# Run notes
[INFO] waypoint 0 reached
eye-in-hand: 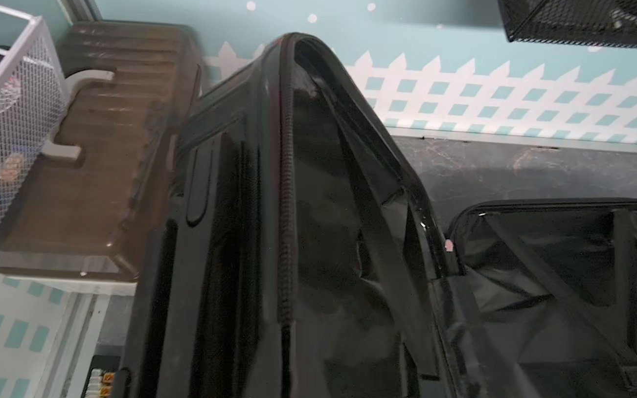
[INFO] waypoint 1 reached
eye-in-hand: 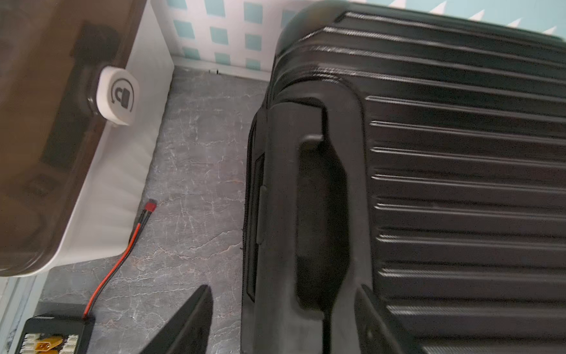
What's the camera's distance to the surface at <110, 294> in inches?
11.3 inches
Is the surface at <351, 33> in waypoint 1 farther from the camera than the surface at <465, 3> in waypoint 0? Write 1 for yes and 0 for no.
0
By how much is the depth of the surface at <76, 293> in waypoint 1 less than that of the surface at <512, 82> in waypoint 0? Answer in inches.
13.0 inches
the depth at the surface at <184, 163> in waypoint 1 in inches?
13.7 inches
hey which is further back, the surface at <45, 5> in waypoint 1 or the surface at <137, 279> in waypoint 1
the surface at <137, 279> in waypoint 1
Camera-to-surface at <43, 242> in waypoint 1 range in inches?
6.7 inches
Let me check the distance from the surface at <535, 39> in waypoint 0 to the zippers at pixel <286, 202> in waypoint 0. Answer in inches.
13.8 inches
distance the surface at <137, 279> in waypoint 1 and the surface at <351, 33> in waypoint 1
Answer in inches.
14.8 inches
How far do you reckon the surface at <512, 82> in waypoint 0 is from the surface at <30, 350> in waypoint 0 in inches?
33.6 inches
